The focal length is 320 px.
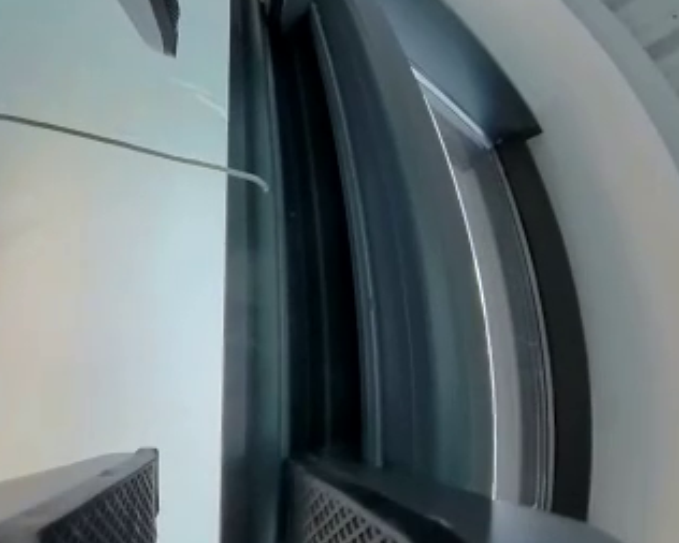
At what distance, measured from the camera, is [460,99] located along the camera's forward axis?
25.56 inches

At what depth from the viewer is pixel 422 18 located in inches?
18.81

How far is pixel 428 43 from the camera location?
521 mm

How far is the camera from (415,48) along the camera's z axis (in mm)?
520

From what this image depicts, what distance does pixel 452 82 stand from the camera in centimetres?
60.6
